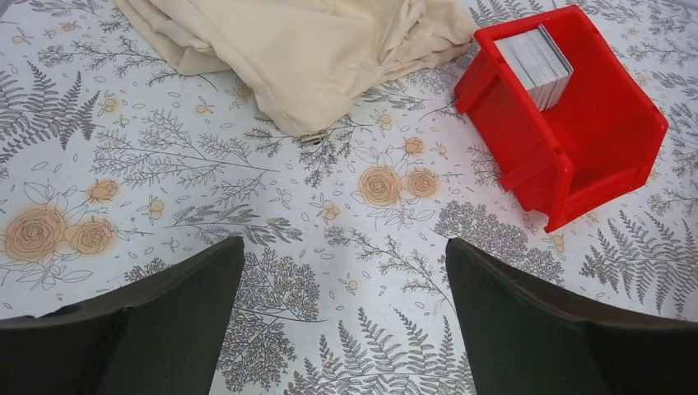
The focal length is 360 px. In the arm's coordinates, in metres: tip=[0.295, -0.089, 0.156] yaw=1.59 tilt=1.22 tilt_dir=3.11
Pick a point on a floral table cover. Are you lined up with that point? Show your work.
Floral table cover: at (151, 169)
Where the gripper would land if lowered vertically: (322, 285)
Offset right in the picture ≈ -0.148 m
Offset up in the picture ≈ 0.095 m
Picture right, in the arm's axes = (cos(yaw), sin(yaw)) = (cos(1.59), sin(1.59)) = (-0.019, 1.000)
Picture up, in the arm's axes = (-sin(yaw), cos(yaw)) = (-1.000, -0.019)
Move = offset right × picture right + offset up × picture up = -0.148 × (-0.019, 1.000) + 0.095 × (-1.000, -0.019) = (-0.092, -0.150) m
Target = tip + move = (0.295, -0.089) + (-0.092, -0.150) = (0.203, -0.239) m
Length of the move = √((-0.092)² + (-0.150)²) = 0.176 m
Lined up (within 0.02 m)? 0.176 ≥ 0.02, so no
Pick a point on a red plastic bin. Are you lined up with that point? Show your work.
Red plastic bin: at (580, 156)
Where the gripper would land if lowered vertically: (322, 285)
Offset right in the picture ≈ 0.261 m
Offset up in the picture ≈ 0.133 m
Picture right, in the arm's axes = (cos(yaw), sin(yaw)) = (cos(1.59), sin(1.59)) = (-0.019, 1.000)
Picture up, in the arm's axes = (-sin(yaw), cos(yaw)) = (-1.000, -0.019)
Move = offset right × picture right + offset up × picture up = 0.261 × (-0.019, 1.000) + 0.133 × (-1.000, -0.019) = (-0.138, 0.258) m
Target = tip + move = (0.295, -0.089) + (-0.138, 0.258) = (0.157, 0.169) m
Length of the move = √((-0.138)² + 0.258²) = 0.293 m
Lined up (within 0.02 m)? 0.293 ≥ 0.02, so no
